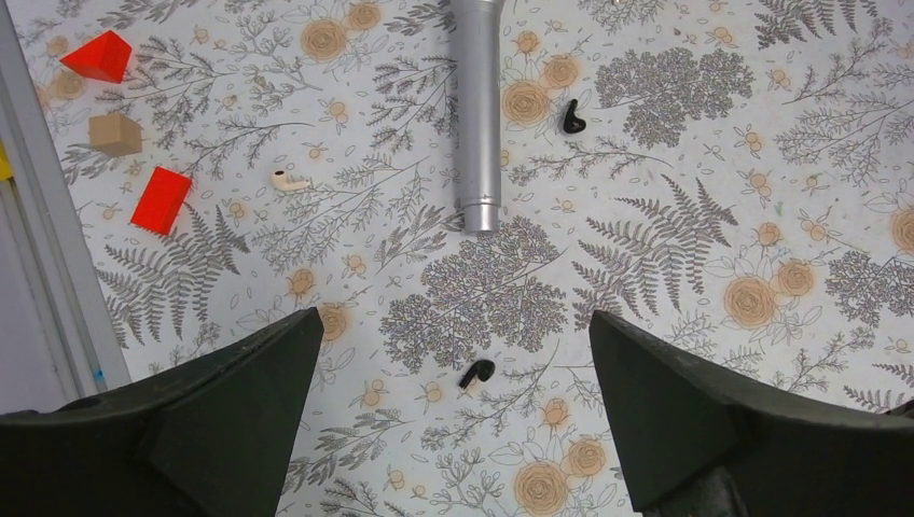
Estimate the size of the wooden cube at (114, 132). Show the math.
True span ≈ 3.4 cm
Opposite edges: (114, 113), (116, 156)
Span in pixels = √((116 − 114)² + (156 − 113)²) = 43 px
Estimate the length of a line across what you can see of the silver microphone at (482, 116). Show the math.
True span ≈ 3.1 cm
Opposite edges: (458, 116), (499, 116)
Span in pixels = 499 − 458 = 41 px
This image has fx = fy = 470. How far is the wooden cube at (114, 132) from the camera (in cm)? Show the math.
Distance from the camera = focal length × true span ÷ span in pixels = 470 × 3.4 ÷ 43 = 37.2 cm
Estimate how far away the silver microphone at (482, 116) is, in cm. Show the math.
Distance from the camera = focal length × true span ÷ span in pixels = 470 × 3.1 ÷ 41 = 35.5 cm
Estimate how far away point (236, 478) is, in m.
0.096
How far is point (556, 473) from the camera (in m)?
0.342
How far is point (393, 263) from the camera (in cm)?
36.7
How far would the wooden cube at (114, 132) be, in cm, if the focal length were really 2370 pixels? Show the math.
Distance from the camera = focal length × true span ÷ span in pixels = 2370 × 3.4 ÷ 43 = 187.4 cm
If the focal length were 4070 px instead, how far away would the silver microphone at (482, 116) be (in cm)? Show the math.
Distance from the camera = focal length × true span ÷ span in pixels = 4070 × 3.1 ÷ 41 = 307.7 cm
